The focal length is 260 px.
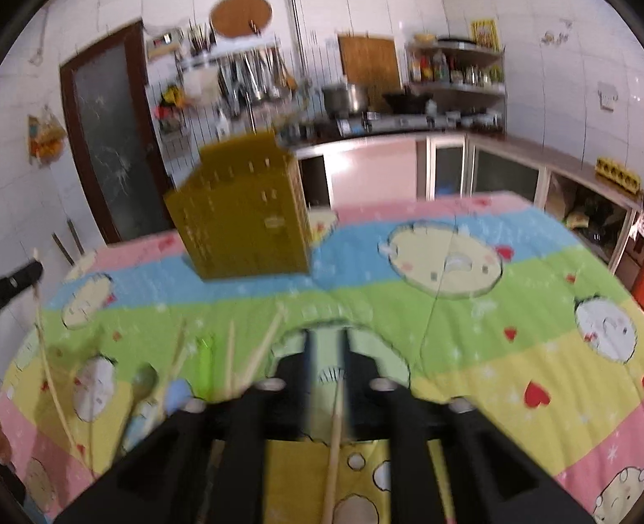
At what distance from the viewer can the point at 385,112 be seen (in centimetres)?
133.9

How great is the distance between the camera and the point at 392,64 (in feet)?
4.514

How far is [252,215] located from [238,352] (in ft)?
0.463

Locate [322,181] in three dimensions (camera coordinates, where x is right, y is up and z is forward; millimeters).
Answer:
(0, 367, 1139)

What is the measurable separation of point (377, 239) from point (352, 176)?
3.133 ft

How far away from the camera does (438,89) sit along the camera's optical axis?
1.491m

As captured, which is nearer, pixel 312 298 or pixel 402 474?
pixel 402 474

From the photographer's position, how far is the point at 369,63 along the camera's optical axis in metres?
1.336

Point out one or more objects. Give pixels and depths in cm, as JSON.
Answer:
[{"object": "chopstick", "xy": [334, 444], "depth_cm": 14.0}, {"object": "spoon", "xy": [142, 381], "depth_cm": 18.9}, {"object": "holder", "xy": [244, 210], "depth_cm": 26.2}, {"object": "green utensil", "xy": [204, 361], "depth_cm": 20.6}]

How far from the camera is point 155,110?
108.2 centimetres

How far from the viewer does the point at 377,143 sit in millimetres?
1077

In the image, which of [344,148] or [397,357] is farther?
[344,148]

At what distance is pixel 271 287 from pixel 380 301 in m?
0.126

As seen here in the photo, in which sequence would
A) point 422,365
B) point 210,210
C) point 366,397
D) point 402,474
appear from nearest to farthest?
point 402,474, point 366,397, point 422,365, point 210,210

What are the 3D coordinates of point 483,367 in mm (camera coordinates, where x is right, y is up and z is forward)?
(130, -84, 164)

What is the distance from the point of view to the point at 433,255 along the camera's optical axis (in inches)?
11.44

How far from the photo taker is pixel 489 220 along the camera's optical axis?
33.1cm

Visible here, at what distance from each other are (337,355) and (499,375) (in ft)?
0.456
